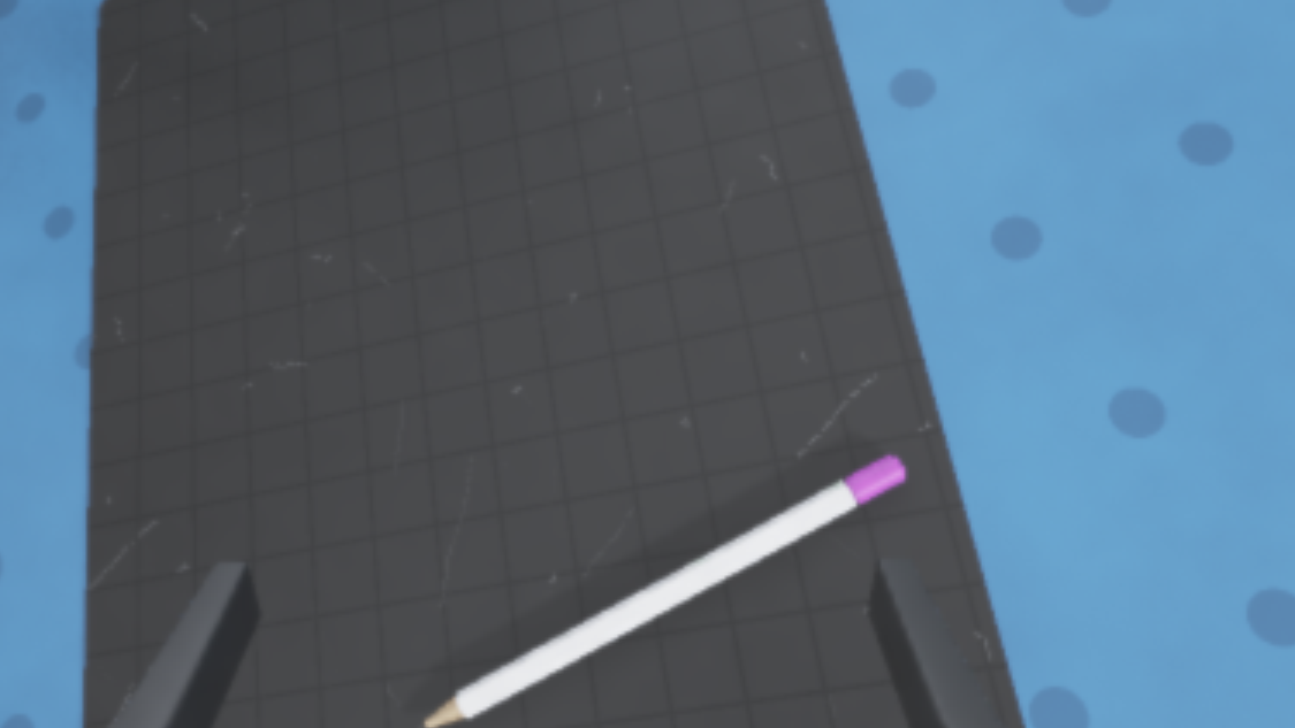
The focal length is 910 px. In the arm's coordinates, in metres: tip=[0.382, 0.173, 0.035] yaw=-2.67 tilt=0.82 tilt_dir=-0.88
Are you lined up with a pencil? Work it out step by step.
Pencil: pixel (671, 591)
Where the gripper would land if lowered straight down: (685, 602)
Offset right in the picture ≈ -0.003 m
Offset up in the picture ≈ 0.003 m
Picture right, in the arm's axes = (cos(yaw), sin(yaw)) = (cos(-2.67), sin(-2.67)) = (-0.891, -0.454)
Picture up, in the arm's axes = (-sin(yaw), cos(yaw)) = (0.454, -0.891)
Move = offset right × picture right + offset up × picture up = -0.003 × (-0.891, -0.454) + 0.003 × (0.454, -0.891) = (0.004, -0.001) m
Target = tip + move = (0.382, 0.173) + (0.004, -0.001) = (0.386, 0.172) m
Distance to move = √(0.004² + (-0.001)²) = 0.004 m
Lined up (within 0.02 m)? 0.004 < 0.02, so yes
